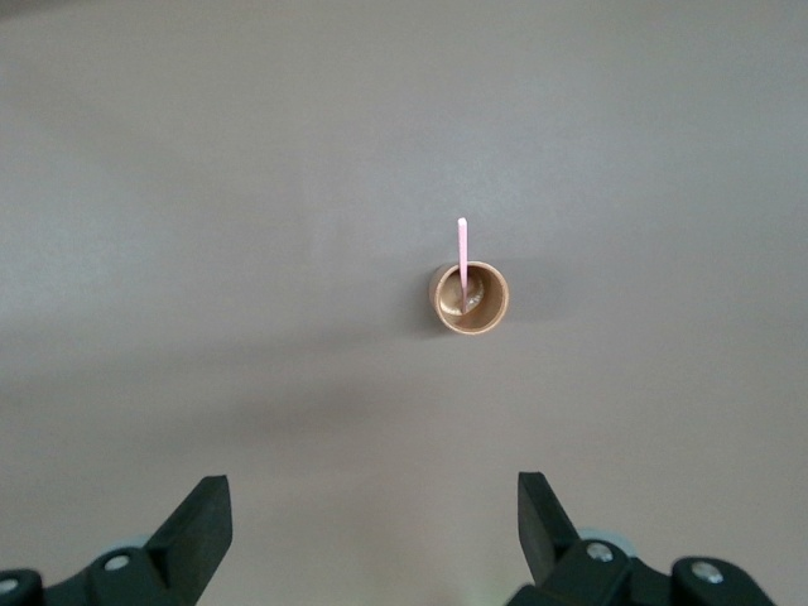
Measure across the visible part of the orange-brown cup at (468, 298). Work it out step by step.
Actual span ≈ 9.1 cm
Endpoints: (429, 298), (508, 298)
Span in the image = 508 − 429 = 79 px
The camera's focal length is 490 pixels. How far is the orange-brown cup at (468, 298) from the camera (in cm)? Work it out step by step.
Depth = focal length × actual span ÷ span in the image = 490 × 9.1 ÷ 79 = 56.4 cm
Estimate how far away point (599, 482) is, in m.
0.69
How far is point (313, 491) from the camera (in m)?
0.69
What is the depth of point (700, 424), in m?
0.69
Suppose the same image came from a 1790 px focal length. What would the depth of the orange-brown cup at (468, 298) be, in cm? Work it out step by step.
Depth = focal length × actual span ÷ span in the image = 1790 × 9.1 ÷ 79 = 206.2 cm
